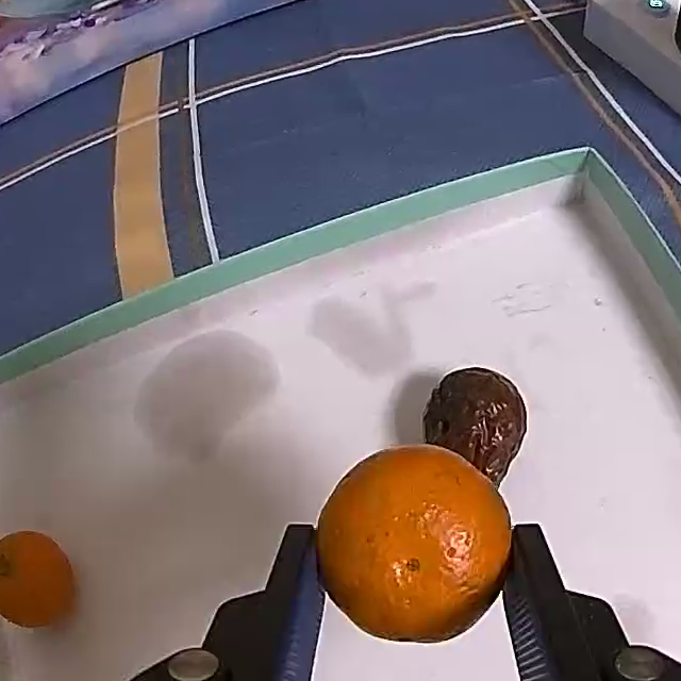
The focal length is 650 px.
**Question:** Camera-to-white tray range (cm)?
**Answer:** 23.9

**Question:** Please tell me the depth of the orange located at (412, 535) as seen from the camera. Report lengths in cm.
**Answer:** 10.4

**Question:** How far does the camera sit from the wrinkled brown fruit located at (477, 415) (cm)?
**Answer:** 19.6

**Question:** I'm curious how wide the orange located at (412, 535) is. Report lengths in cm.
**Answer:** 3.3

